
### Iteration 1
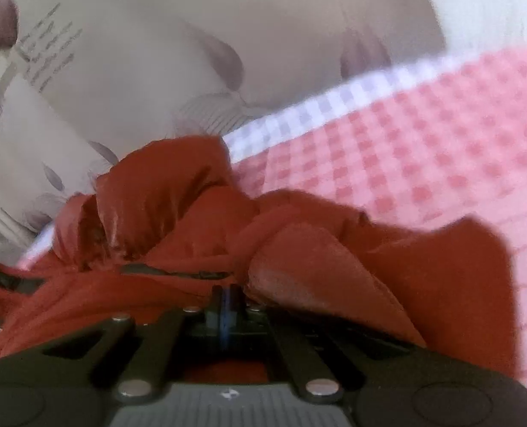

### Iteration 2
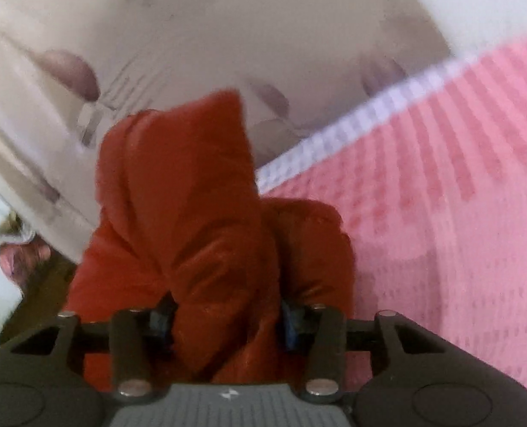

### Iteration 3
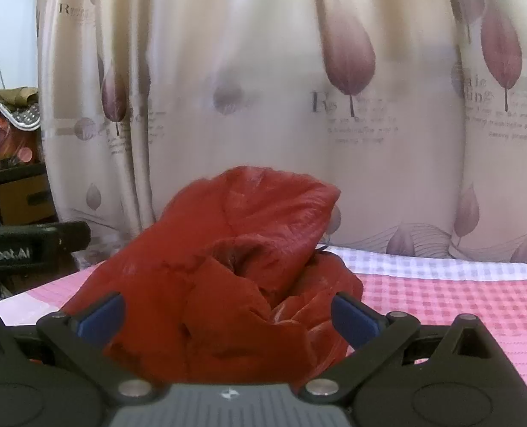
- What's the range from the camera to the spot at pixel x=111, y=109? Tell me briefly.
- It's about 671 mm away.
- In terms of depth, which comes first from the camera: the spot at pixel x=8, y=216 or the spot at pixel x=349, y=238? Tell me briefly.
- It looks like the spot at pixel x=349, y=238 is nearer.
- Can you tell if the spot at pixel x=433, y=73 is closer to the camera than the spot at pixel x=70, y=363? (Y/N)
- N.
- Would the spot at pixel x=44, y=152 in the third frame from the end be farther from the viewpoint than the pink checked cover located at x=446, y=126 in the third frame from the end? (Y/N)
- Y.
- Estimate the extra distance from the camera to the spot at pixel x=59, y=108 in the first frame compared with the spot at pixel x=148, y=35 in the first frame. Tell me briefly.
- Around 82 mm, I think.
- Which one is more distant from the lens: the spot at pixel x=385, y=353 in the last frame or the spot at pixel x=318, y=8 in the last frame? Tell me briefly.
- The spot at pixel x=318, y=8 in the last frame sits farther back.
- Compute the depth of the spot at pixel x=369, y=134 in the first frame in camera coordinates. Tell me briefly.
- I'd estimate 250 mm.
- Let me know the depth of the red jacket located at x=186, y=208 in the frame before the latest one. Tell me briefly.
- I'd say 96 mm.
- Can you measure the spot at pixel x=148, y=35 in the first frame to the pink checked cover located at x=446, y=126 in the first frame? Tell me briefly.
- Somewhere around 308 mm.
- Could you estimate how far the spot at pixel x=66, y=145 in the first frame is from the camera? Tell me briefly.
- The spot at pixel x=66, y=145 in the first frame sits about 439 mm away.
